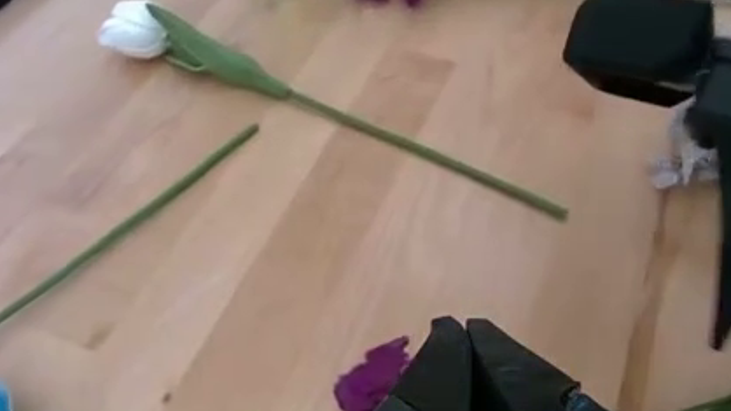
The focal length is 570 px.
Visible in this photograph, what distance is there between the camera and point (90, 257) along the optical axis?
31.4 centimetres

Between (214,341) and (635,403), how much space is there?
196 millimetres

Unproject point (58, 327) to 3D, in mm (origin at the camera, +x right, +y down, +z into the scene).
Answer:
(-153, 62, 290)

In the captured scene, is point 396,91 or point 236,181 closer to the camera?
point 236,181

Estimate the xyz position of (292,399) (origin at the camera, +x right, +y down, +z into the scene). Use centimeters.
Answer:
(-3.3, 8.8, 25.3)

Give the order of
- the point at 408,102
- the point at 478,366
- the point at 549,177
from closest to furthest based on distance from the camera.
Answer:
the point at 478,366 < the point at 549,177 < the point at 408,102

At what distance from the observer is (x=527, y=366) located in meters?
0.078

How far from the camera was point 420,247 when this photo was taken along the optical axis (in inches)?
11.58

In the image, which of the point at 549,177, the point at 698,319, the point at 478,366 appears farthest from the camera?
the point at 549,177

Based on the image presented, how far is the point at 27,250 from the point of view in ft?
1.055

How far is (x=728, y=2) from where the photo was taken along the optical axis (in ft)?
1.261

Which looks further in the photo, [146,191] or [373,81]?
[373,81]

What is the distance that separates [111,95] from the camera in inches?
15.46

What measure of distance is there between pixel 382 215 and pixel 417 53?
134mm

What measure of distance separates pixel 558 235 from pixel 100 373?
23.6cm

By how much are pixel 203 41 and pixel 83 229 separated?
138 millimetres

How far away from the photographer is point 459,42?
0.389 metres

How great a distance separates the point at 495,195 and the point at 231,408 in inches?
6.82

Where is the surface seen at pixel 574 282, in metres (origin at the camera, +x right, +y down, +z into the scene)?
(0.104, 0.038, 0.272)

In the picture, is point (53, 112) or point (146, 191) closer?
point (146, 191)

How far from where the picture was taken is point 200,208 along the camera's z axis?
326mm

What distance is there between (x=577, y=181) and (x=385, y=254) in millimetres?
115

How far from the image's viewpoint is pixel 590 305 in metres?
0.263
